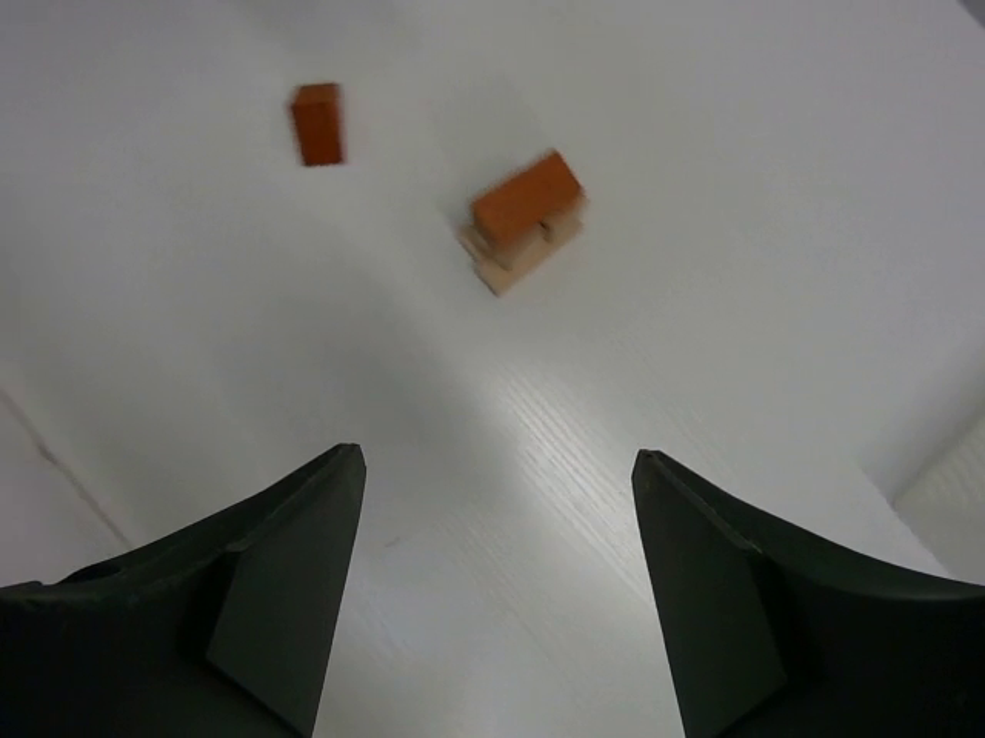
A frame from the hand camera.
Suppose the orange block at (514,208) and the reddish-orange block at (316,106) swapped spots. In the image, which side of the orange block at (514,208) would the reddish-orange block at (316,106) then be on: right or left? Right
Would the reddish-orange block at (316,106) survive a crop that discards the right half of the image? Yes
